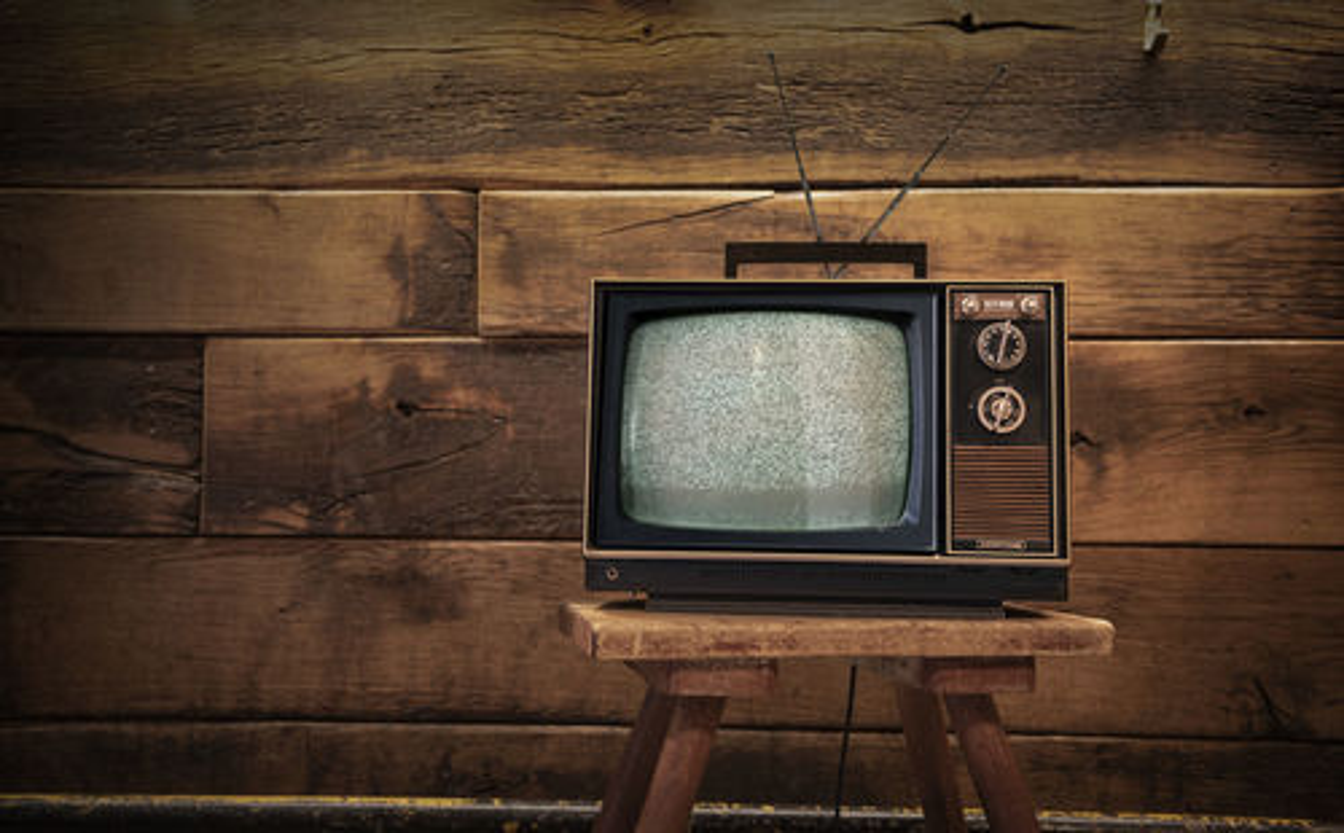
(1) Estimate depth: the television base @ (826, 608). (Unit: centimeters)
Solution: Roughly 103.6 centimeters from the viewpoint.
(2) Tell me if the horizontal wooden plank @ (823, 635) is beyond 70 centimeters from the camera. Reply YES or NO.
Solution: YES.
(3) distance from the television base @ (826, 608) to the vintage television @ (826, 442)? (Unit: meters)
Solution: Roughly 0.138 meters in a straight line.
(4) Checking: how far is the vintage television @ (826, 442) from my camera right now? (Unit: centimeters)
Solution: It's roughly 104.7 centimeters from the lens.
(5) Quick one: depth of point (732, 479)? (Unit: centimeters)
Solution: About 105.0 centimeters.
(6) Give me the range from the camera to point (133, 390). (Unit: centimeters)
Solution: Somewhere near 150.7 centimeters.
